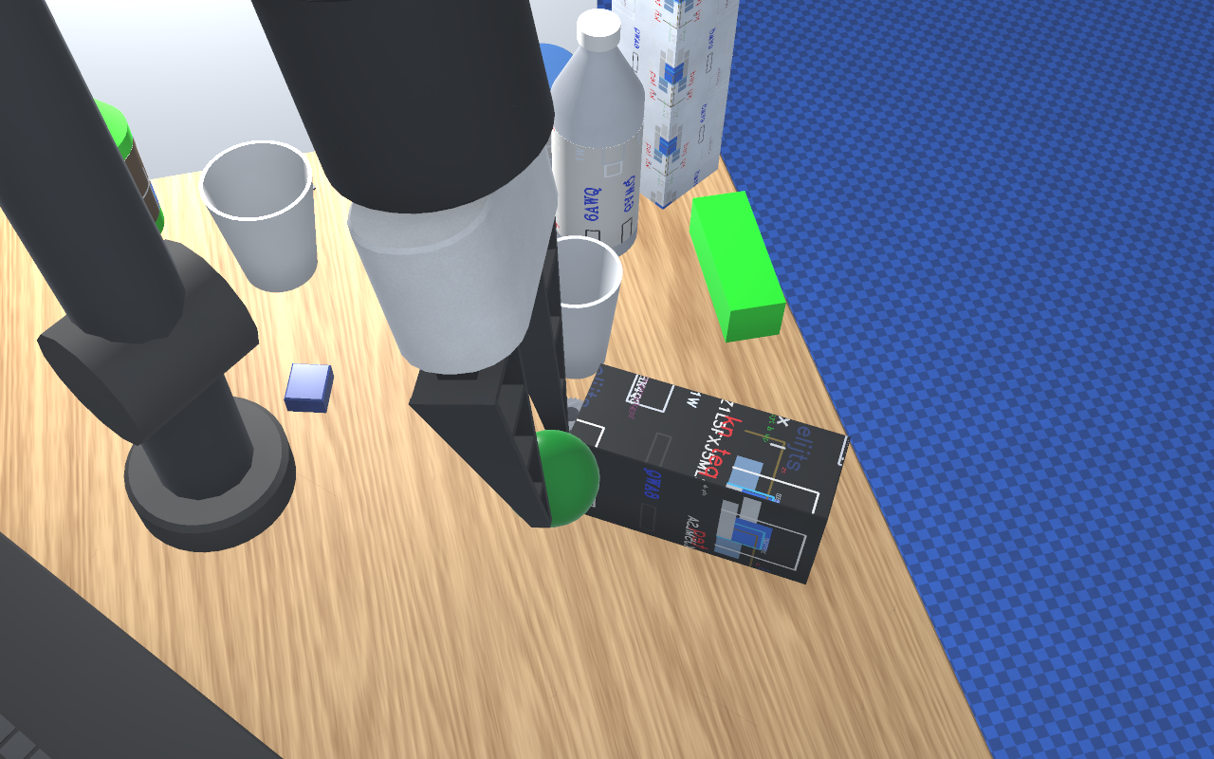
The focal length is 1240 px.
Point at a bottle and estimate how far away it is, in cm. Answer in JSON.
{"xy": [597, 137], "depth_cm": 89.6}
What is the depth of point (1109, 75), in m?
2.566
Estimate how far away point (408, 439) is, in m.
0.906
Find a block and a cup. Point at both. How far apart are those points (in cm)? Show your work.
Block: pixel (308, 388), depth: about 90.9 cm
Cup: pixel (259, 192), depth: about 97.5 cm
Offset in the image plane: about 16.3 cm
Depth offset = 97.5 - 90.9 = 6.6 cm
Total distance = sqrt(offset in the image plane^2 + depth offset^2) = sqrt(16.3^2 + 6.6^2) = 17.6 cm
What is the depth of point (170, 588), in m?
0.834
